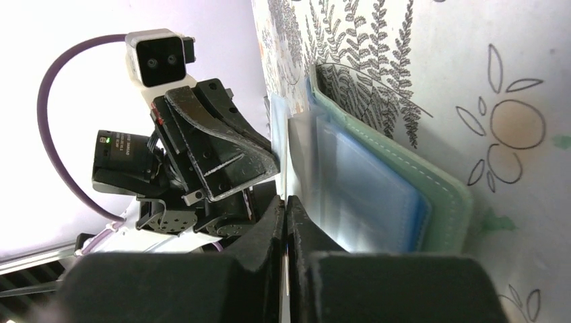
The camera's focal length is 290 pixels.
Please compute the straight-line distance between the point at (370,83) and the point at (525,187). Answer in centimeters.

7.7cm.

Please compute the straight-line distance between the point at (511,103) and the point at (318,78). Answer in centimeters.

15.0cm.

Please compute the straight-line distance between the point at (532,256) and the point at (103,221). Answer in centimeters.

91.6cm.

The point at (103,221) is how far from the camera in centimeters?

78.1cm.

